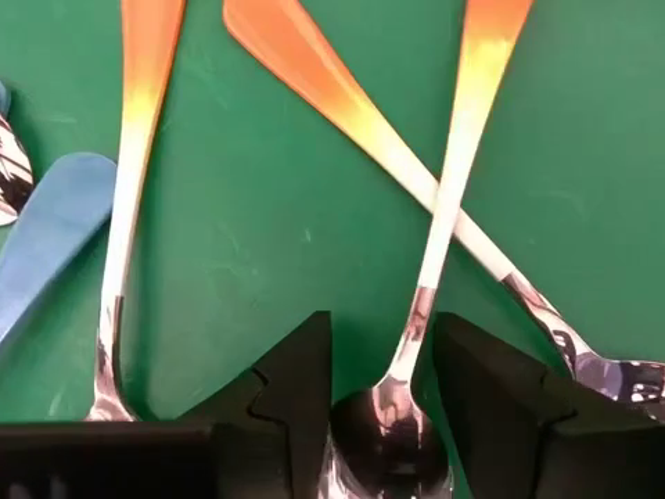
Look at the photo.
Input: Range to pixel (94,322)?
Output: About 4.5 inches
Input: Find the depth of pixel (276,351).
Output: About 3.2 inches
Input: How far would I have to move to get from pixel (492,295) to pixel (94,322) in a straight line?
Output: About 3.9 inches
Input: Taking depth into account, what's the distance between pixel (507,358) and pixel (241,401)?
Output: About 1.8 inches
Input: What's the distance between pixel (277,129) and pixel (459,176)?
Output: About 1.9 inches
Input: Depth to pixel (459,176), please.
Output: About 4.1 inches
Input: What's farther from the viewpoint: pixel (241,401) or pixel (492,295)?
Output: Pixel (492,295)
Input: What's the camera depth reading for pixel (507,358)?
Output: About 3.1 inches
